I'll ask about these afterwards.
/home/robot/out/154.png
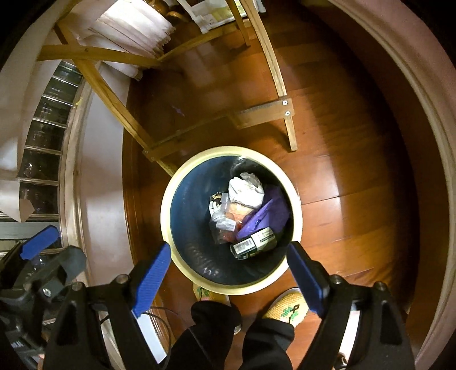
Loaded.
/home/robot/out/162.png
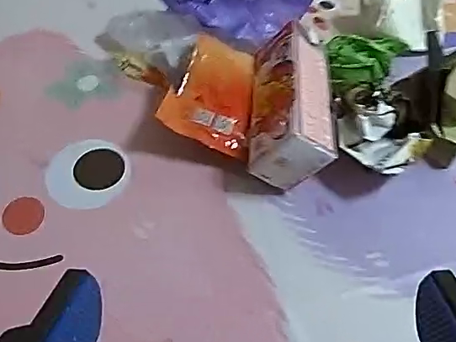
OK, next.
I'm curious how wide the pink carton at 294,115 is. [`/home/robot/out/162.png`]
About 0.060 metres, judging by the image.
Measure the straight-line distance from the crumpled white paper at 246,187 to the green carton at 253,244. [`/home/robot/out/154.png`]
Roughly 0.118 metres in a straight line.
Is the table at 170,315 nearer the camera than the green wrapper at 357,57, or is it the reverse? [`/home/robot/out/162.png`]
Closer: the table
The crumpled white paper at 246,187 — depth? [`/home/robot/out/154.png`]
0.346 metres.
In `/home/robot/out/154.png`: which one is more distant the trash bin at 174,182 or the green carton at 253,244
The green carton, it's more distant.
